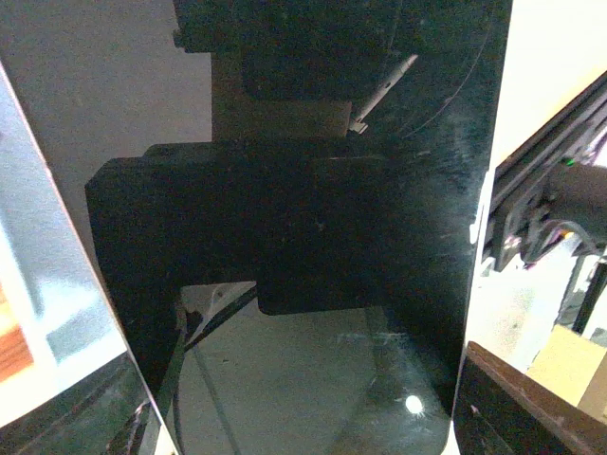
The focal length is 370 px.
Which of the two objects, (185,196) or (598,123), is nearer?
(185,196)

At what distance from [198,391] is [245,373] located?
13 mm

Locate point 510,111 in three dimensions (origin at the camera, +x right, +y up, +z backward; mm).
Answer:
(142, 79, -248)

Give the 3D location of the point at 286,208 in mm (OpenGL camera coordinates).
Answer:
(-2, 4, -68)

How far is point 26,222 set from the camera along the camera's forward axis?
0.272ft

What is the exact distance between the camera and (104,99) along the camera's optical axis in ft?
0.196

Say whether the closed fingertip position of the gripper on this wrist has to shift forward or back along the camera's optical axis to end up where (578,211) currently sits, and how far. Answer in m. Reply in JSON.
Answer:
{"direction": "forward", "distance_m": 0.217}

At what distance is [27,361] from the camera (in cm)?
9.3

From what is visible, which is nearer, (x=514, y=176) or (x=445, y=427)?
(x=445, y=427)

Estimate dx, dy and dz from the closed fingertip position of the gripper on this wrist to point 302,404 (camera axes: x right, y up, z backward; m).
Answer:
(-0.001, -0.007, 0.007)

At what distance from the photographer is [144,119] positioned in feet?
0.200

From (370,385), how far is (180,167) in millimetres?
63

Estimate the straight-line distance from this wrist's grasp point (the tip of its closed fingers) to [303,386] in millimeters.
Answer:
9

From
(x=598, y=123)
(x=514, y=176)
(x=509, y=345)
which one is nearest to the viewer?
(x=514, y=176)

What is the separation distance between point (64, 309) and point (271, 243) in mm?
63

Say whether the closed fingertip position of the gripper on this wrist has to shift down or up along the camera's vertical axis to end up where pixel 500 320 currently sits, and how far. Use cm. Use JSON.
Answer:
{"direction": "down", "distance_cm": 7.5}

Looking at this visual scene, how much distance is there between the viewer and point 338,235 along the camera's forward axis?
0.229 feet

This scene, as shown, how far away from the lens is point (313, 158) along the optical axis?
0.063 m

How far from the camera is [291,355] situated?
0.084m

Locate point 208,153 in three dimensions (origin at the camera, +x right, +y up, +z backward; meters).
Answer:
(-0.016, 0.013, -0.063)

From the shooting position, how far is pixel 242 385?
0.087 m

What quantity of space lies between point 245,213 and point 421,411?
0.064 m

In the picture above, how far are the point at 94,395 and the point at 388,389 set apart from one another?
0.199ft

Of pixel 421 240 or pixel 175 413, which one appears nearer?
pixel 421 240

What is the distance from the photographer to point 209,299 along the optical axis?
7.8cm

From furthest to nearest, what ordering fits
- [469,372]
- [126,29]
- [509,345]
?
[509,345]
[469,372]
[126,29]

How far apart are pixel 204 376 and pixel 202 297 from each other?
23mm
